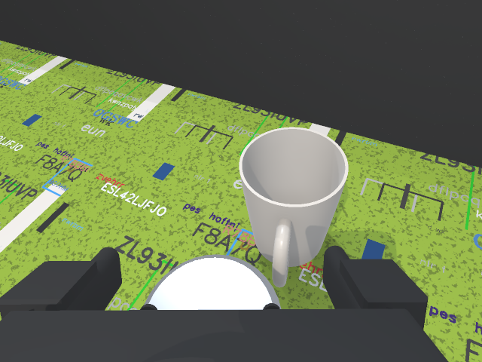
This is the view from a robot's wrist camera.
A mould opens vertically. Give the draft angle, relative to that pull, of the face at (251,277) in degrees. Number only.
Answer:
89
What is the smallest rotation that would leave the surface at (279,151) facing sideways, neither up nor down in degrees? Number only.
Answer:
3
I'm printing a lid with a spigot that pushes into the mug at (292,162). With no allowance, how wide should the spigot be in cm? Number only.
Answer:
7.3
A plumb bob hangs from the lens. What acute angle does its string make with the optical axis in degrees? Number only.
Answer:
40
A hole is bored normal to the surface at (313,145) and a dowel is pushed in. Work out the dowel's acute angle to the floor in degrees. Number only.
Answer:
2
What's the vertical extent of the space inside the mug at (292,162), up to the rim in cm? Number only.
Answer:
10.0
